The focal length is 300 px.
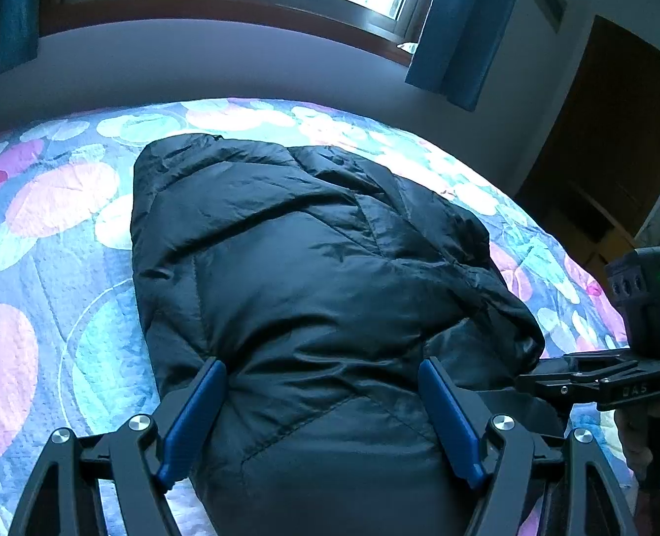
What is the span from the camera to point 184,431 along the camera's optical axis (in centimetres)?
7.2

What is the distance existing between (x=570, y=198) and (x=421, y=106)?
1.259 m

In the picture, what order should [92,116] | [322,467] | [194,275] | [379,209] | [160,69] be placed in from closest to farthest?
1. [322,467]
2. [194,275]
3. [379,209]
4. [92,116]
5. [160,69]

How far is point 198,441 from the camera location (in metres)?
0.081

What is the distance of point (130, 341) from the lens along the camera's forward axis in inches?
6.56

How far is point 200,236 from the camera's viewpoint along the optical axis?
15.7cm

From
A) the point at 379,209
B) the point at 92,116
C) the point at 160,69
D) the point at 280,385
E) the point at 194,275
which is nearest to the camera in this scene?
the point at 280,385

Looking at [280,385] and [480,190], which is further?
[480,190]

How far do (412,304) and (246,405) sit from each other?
3.87 inches

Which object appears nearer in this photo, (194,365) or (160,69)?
(194,365)

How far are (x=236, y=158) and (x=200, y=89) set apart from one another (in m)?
0.544

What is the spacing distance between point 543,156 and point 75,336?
2412mm

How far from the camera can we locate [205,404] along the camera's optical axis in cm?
9.1

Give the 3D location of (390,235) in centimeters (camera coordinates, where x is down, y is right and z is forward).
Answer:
(-2.1, 3.8, 18.9)

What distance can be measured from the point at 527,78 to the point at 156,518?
199.1cm

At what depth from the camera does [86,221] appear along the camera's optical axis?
0.230m

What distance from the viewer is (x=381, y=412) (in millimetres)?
115

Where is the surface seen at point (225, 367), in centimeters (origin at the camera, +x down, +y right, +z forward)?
(4.0, -4.3, 11.5)

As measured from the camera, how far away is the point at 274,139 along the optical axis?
47.1 centimetres

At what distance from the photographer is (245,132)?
1.501ft

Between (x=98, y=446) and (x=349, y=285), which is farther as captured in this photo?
(x=349, y=285)

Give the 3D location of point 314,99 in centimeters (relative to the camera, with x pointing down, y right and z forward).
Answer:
(-47.2, -4.1, 75.9)

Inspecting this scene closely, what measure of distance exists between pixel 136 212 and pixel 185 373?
5.43 inches
